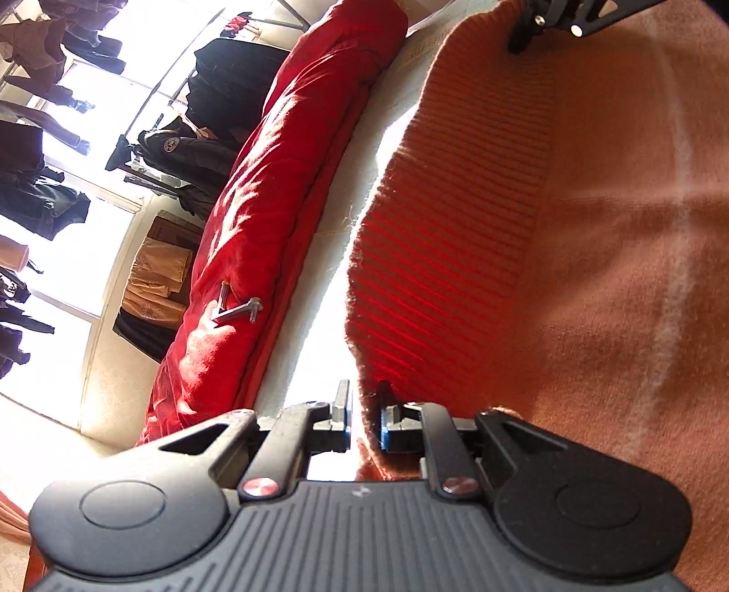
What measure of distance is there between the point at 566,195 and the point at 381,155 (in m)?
0.322

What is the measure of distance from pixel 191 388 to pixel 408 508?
538mm

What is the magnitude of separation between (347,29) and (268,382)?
0.699 meters

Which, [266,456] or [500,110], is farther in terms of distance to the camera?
[500,110]

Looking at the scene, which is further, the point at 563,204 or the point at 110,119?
the point at 110,119

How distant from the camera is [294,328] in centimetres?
44.8

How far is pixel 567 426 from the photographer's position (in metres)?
0.108

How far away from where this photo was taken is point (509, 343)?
14.1cm

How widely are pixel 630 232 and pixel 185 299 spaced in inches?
62.00

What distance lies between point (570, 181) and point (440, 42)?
0.477 m

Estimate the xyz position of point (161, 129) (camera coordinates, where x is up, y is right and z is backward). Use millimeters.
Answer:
(778, -867, -1146)

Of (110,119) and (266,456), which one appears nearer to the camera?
(266,456)

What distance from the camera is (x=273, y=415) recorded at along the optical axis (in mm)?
416

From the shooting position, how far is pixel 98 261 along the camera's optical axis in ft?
5.566

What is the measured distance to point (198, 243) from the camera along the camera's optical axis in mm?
1452

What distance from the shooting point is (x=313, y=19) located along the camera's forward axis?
62.80 inches

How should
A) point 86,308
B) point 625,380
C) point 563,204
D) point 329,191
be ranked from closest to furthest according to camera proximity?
point 625,380, point 563,204, point 329,191, point 86,308

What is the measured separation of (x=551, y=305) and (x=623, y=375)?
0.046 meters

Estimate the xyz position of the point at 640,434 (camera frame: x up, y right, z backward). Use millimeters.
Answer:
(-45, 99, -83)

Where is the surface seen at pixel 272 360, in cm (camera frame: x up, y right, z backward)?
(-7.7, -12.8, -47.8)

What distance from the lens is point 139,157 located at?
3.736 feet

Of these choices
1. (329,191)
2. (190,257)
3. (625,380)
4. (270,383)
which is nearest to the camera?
(625,380)

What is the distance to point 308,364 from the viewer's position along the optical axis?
1.247 feet
